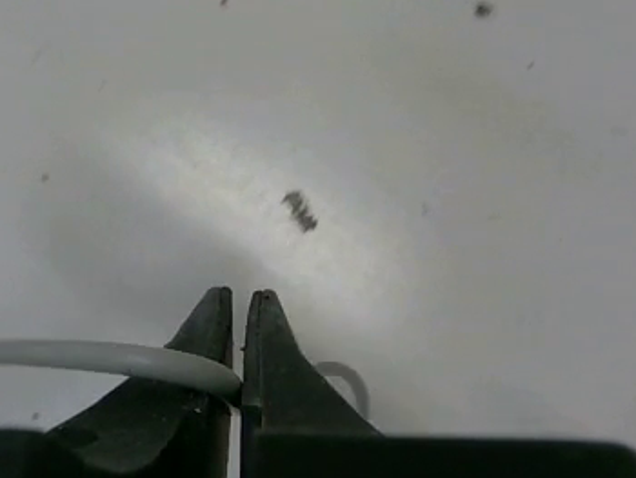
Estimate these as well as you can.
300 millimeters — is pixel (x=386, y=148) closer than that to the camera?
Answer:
No.
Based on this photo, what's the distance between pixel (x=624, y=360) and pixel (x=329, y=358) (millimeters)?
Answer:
163 millimeters.
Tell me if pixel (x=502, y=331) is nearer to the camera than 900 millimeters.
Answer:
Yes.
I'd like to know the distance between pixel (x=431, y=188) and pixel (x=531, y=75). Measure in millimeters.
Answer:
90 millimeters.
